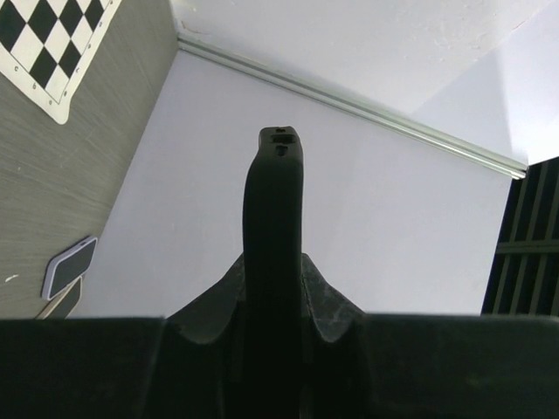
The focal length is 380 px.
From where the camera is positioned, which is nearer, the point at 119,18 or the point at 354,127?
the point at 119,18

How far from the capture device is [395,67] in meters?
0.77

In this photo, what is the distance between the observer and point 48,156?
1.649 ft

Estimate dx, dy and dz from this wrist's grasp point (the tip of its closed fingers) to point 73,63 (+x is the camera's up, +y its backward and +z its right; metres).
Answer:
(0.208, -0.335, -0.263)

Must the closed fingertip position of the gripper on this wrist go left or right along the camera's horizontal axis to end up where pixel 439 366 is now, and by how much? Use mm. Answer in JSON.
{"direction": "right", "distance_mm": 17}

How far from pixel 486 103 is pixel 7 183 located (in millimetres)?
858

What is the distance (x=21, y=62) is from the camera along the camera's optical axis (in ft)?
1.28

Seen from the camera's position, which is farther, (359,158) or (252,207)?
(359,158)

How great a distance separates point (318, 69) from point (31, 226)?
647 mm

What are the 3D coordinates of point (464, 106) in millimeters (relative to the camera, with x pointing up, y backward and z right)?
(226, -826, 407)

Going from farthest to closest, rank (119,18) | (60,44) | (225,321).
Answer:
(119,18), (60,44), (225,321)

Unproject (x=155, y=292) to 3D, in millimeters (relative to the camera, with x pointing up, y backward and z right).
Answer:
(-186, -837, -277)

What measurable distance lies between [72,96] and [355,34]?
1.640 feet

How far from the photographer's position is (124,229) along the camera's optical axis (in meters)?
0.84

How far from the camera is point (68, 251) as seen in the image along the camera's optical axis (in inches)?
25.71

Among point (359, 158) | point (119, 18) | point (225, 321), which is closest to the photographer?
point (225, 321)

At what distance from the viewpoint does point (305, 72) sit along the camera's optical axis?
2.923 ft

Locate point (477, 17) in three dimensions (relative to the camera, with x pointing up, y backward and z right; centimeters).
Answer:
(29.9, -58.3, 30.9)

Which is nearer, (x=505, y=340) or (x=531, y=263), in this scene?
(x=505, y=340)

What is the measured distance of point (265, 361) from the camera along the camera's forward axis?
8.3 cm

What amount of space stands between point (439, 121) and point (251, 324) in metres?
0.96

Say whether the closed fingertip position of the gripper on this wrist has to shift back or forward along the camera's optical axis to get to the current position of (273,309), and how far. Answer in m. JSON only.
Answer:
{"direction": "back", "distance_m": 0.066}

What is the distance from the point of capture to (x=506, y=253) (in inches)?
107.56

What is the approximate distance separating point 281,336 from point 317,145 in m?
0.88

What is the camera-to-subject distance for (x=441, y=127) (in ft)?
3.10

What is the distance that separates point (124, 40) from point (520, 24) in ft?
2.03

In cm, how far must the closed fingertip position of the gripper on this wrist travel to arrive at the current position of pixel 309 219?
76.4
